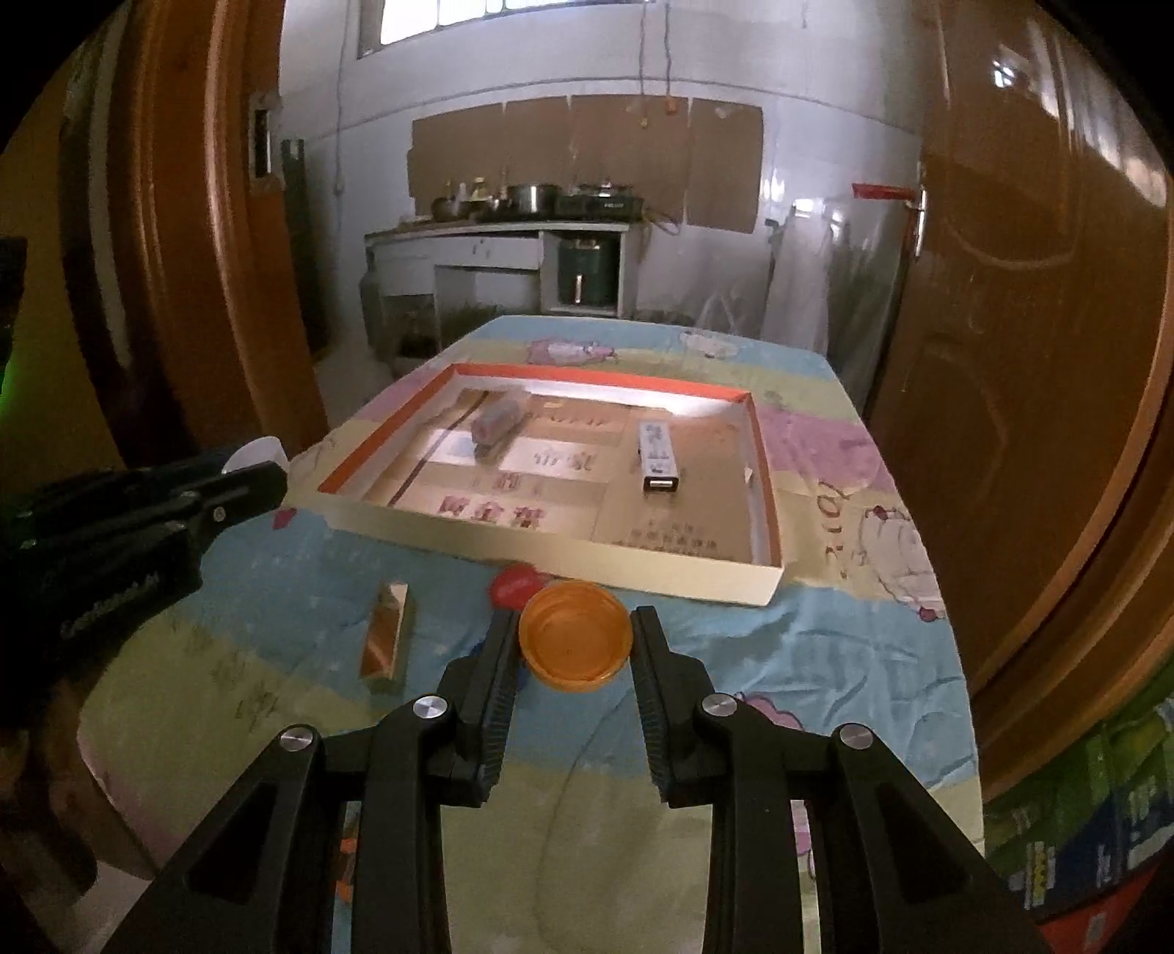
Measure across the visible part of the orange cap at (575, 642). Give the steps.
Actual span ~ 3.1 cm
Endpoints: (575, 580), (575, 692)
Apparent span = 692 - 580 = 112 px
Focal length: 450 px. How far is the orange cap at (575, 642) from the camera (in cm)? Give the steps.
Distance from the camera = focal length * actual span / apparent span = 450 * 3.1 / 112 = 12.5 cm
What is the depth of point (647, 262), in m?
1.894
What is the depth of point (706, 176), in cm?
162.1
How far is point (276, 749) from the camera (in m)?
0.056
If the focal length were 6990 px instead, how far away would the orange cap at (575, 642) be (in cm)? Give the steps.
Distance from the camera = focal length * actual span / apparent span = 6990 * 3.1 / 112 = 193.5 cm
